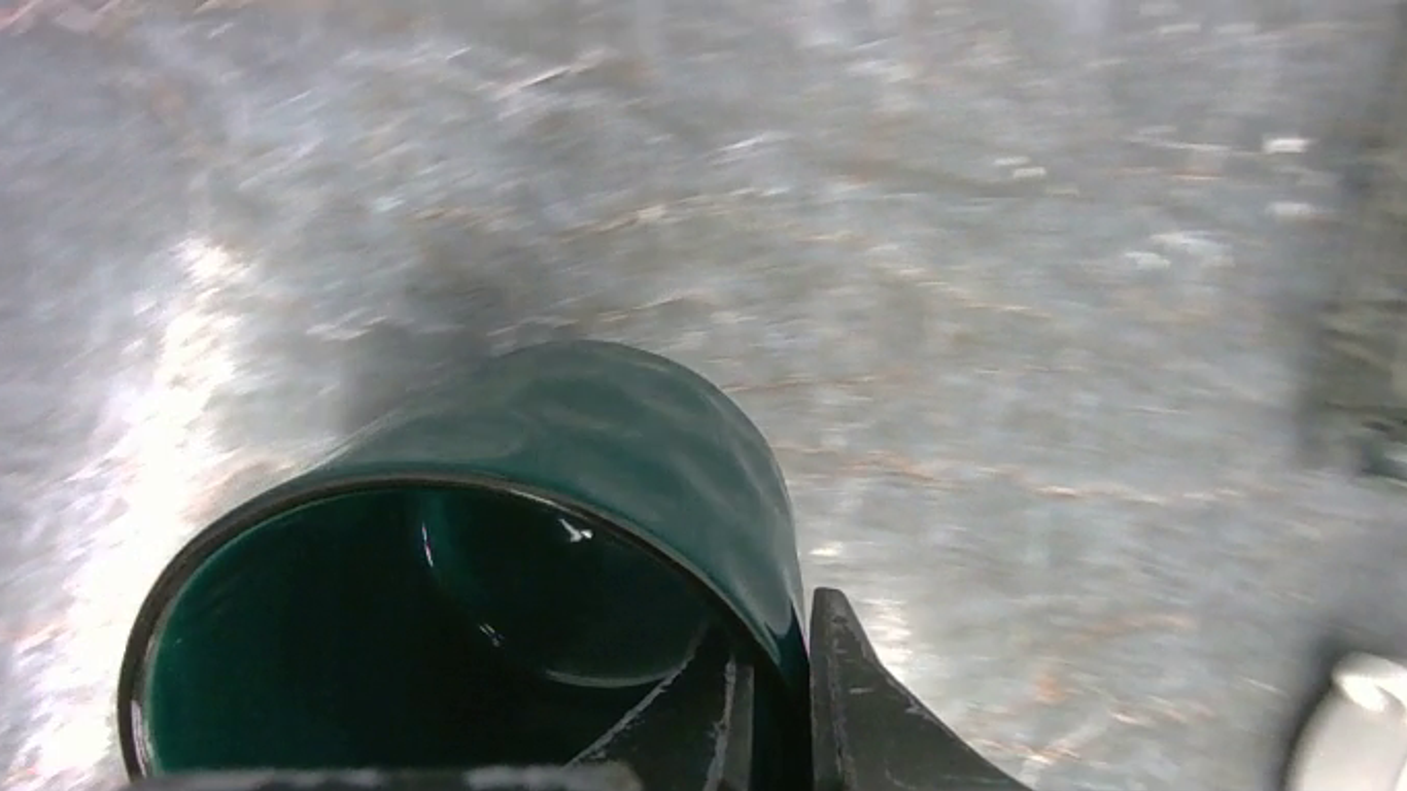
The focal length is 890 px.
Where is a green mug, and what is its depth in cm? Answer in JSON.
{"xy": [429, 612], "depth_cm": 16.8}
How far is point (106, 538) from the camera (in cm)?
18.8
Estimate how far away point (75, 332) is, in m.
0.180
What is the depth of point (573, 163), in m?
0.216
